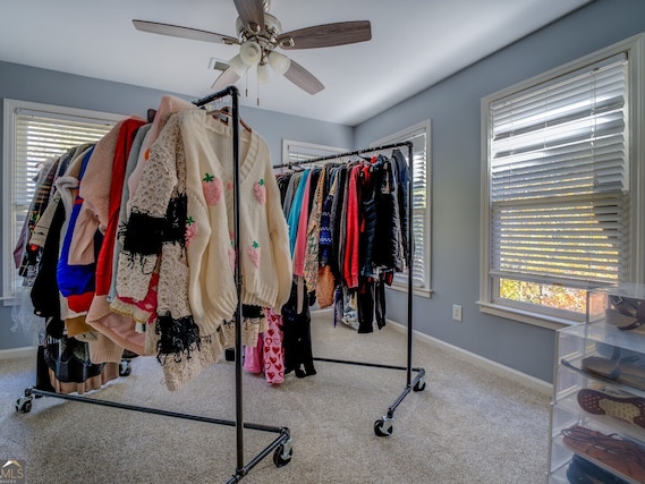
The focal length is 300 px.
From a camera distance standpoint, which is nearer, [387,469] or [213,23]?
[387,469]

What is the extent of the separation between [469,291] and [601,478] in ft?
5.03

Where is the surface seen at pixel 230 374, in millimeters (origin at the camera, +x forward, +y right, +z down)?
(2293, -713, 1025)

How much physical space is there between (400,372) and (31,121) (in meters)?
3.72

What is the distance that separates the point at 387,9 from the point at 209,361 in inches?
86.7

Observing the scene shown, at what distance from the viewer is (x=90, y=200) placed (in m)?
1.01

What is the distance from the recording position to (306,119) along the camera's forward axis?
3.72 m

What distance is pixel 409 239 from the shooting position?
188cm

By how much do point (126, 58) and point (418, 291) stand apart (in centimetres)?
330

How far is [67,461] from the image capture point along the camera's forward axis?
1.38 metres

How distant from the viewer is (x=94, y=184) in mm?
1024

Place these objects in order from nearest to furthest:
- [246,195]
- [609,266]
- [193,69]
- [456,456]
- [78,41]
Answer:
[246,195] < [456,456] < [609,266] < [78,41] < [193,69]

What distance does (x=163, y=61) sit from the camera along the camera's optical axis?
2.43m

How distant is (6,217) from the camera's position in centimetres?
242

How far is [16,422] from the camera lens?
164 centimetres

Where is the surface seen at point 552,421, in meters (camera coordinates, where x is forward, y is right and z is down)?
(1.24, 0.94, 0.73)

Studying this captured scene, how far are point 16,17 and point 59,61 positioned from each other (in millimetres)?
527

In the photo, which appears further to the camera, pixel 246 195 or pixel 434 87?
pixel 434 87

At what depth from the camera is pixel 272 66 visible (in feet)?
5.93

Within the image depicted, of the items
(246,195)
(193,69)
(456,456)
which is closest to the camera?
(246,195)

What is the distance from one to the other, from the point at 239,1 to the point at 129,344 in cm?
155

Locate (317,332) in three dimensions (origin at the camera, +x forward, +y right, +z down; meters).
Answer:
(3.23, -0.05, 0.98)

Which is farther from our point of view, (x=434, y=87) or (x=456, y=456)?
(x=434, y=87)
